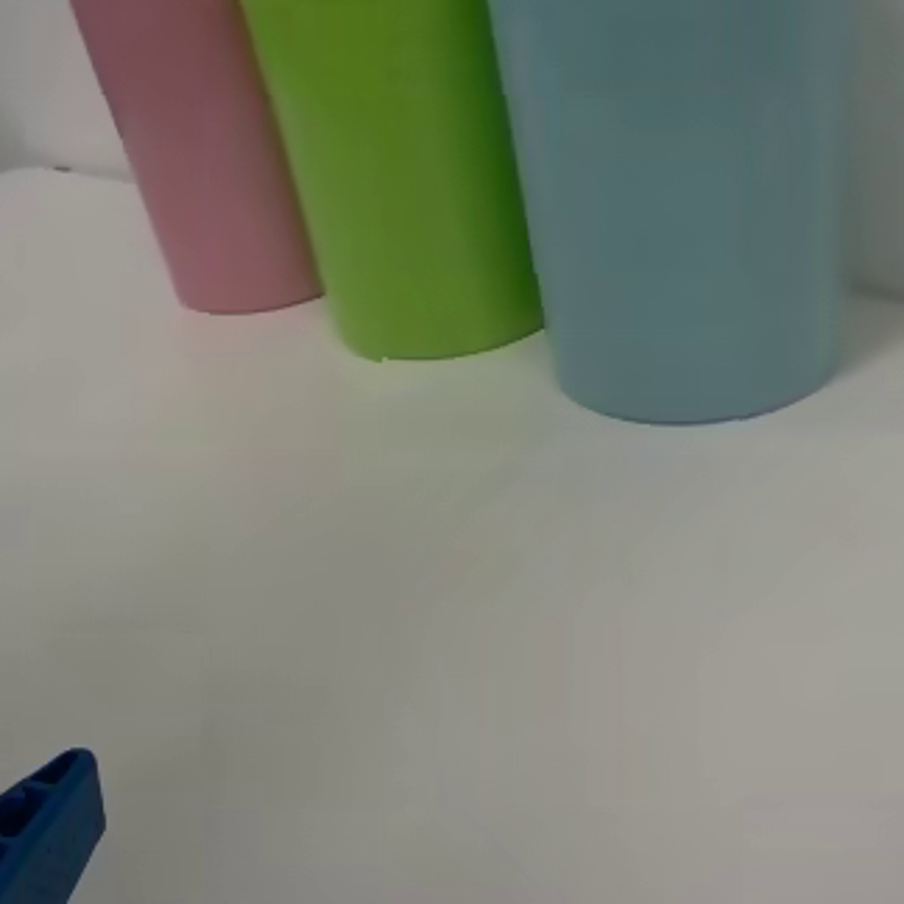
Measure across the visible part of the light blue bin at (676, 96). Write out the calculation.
Actual size ≈ 14.2 cm
Edge pixels: (522, 176), (841, 123)
Apparent size = √((841 − 522)² + (176 − 123)²) = 323 px
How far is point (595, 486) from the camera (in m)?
0.49
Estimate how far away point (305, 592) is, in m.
0.46
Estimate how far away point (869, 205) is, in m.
0.58
